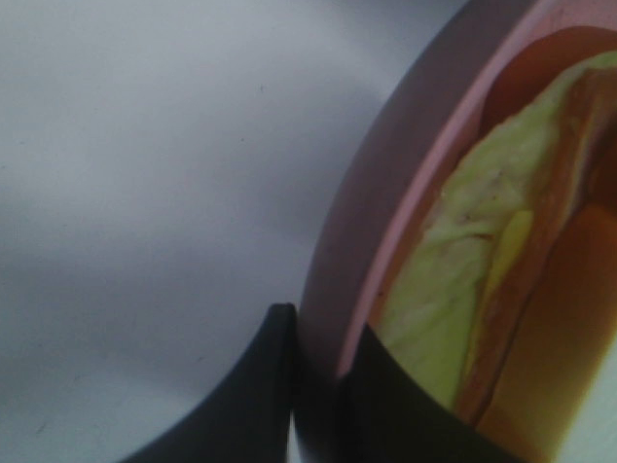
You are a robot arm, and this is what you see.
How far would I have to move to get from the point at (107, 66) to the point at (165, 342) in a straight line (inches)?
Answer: 6
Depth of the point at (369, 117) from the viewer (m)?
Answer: 0.29
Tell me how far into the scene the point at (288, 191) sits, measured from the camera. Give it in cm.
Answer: 27
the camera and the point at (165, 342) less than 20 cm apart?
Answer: no
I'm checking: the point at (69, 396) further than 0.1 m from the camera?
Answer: yes
